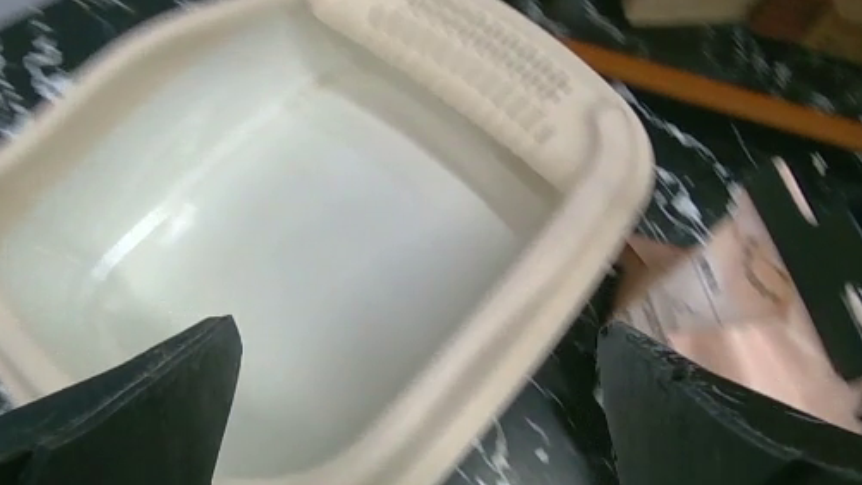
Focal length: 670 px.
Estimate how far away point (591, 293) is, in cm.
45.9
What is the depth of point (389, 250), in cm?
46.0
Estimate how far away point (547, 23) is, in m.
0.547
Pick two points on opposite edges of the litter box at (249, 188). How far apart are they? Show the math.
True span ≈ 28.2 cm
Endpoints: (99, 55), (499, 410)
Span in the image = sqrt((499 - 99)^2 + (410 - 55)^2) = 535 px
